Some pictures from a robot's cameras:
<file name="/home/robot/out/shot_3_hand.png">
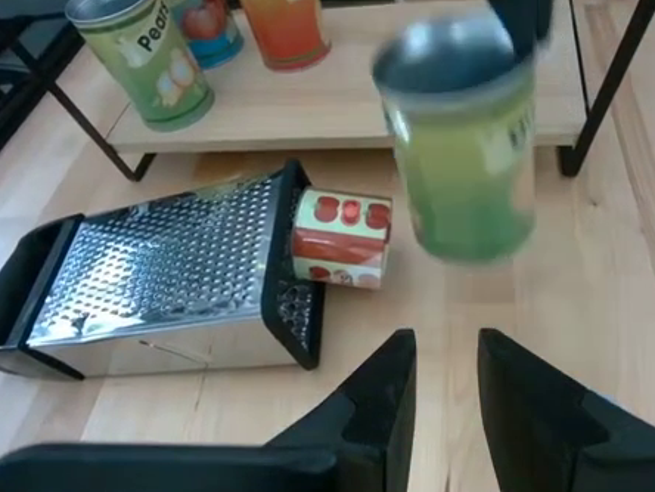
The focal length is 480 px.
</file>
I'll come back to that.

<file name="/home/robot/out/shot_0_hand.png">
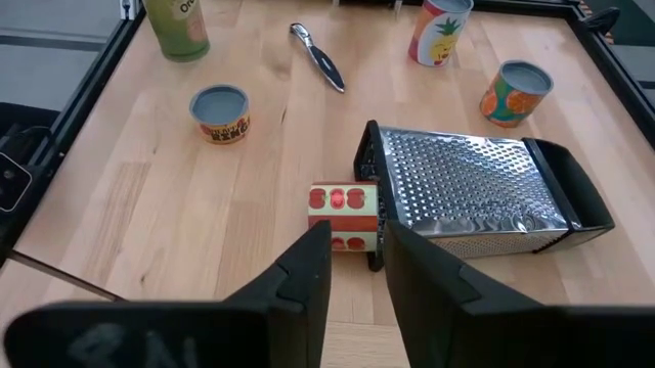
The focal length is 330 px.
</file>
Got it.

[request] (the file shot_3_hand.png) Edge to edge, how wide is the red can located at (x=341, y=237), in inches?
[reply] 2.3 inches
